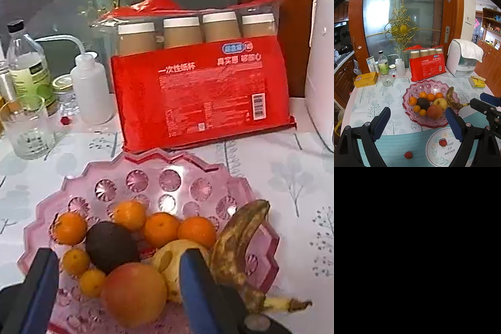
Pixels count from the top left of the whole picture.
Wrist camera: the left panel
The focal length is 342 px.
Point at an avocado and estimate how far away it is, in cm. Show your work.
Pixel: (112, 245)
Edge pixels: (88, 255), (133, 236)
Apparent span = sqrt((133 - 88)^2 + (255 - 236)^2) = 49 px
True span: about 5.6 cm
Distance from the camera = focal length * true span / apparent span = 342 * 5.6 / 49 = 39.1 cm
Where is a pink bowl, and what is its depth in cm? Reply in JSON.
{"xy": [151, 185], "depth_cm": 44.9}
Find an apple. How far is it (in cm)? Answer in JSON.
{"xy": [135, 294], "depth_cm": 30.1}
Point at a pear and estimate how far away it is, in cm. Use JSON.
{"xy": [168, 258], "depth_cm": 34.1}
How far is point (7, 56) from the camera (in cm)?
59.8
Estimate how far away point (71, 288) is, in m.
0.361
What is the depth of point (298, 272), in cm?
35.9
